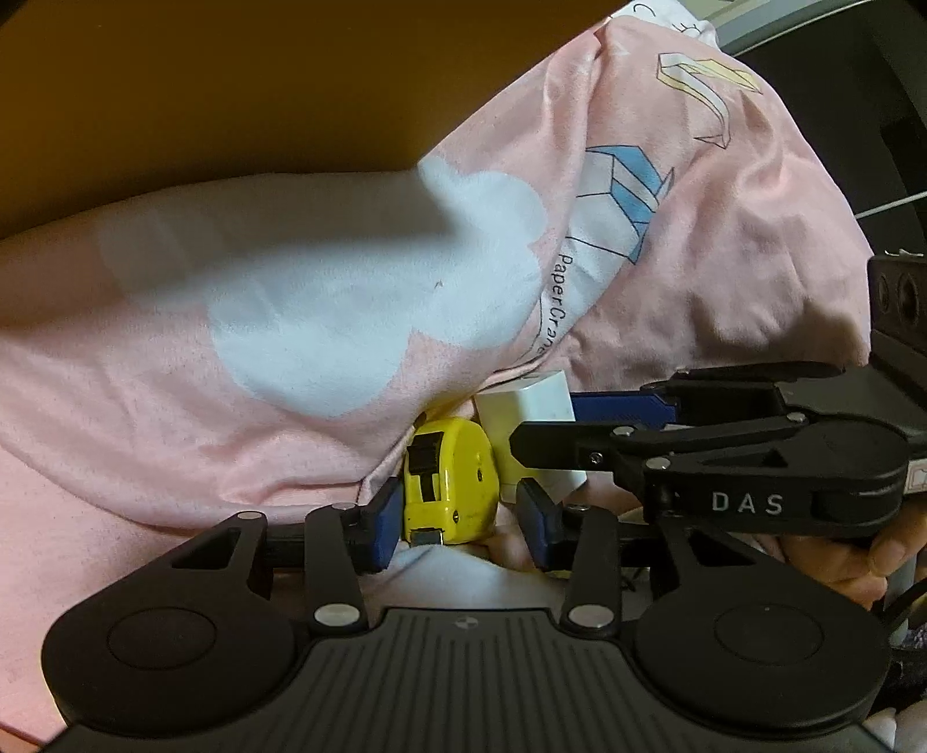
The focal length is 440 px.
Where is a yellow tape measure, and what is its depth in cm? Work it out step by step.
Position in the image: (452, 479)
Endpoints: (451, 418), (451, 543)
Apparent size = 543 - 418 = 125 px
Physical size ≈ 3.7 cm
Depth = focal length · physical size / apparent size = 440 · 3.7 / 125 = 13.0 cm
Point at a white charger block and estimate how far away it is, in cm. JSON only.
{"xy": [539, 395], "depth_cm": 13.6}
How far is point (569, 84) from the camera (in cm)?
15.7
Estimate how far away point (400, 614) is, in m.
0.062
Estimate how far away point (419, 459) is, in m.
0.125
